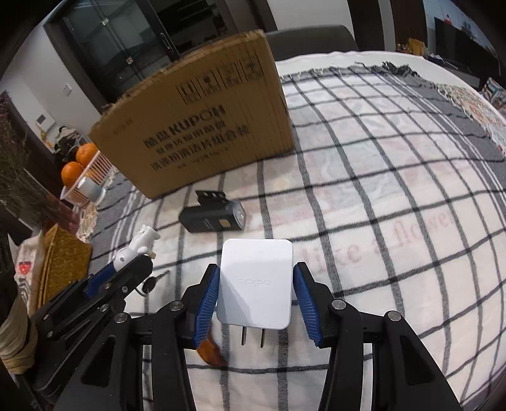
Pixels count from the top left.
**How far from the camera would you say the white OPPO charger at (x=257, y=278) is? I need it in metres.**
About 0.103 metres

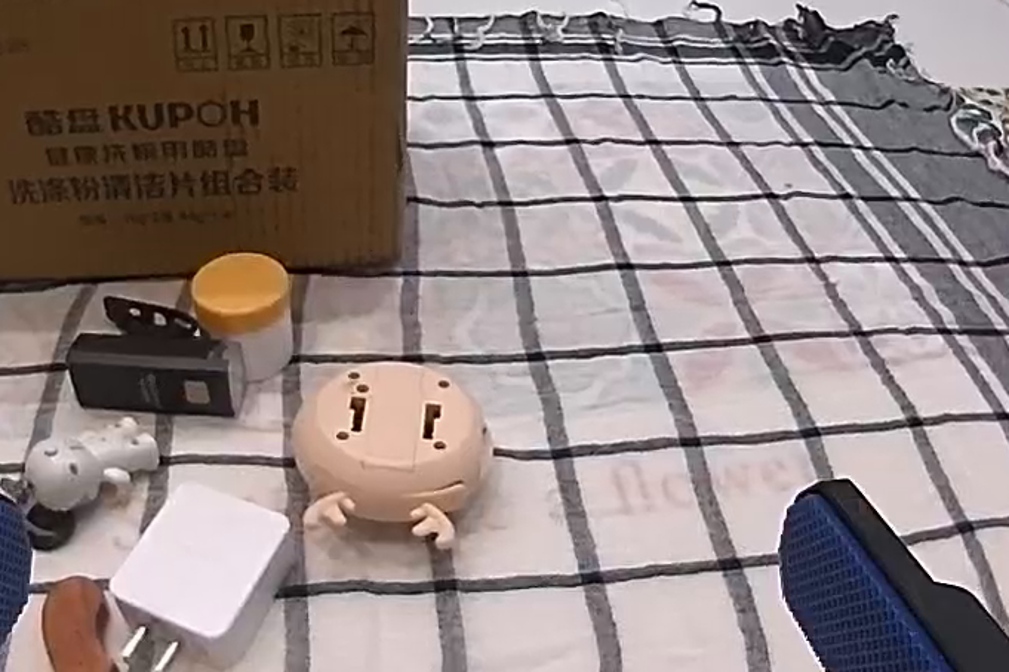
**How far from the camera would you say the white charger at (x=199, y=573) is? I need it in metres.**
About 0.272 metres

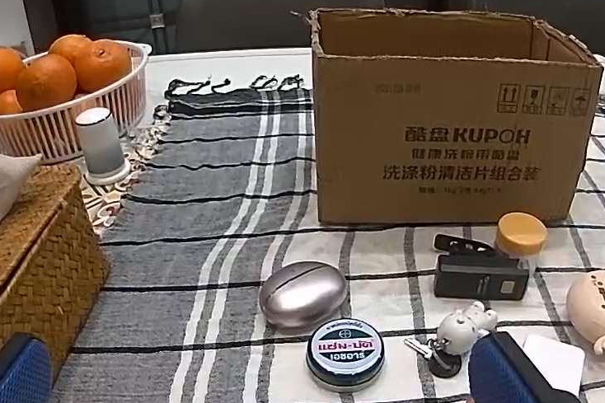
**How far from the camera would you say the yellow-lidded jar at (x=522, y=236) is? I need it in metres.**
About 0.337 metres

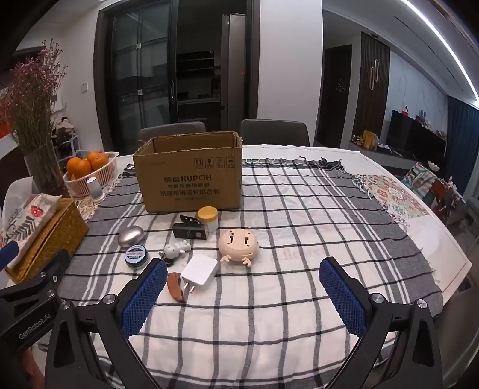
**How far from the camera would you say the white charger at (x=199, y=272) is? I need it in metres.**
About 0.267 metres

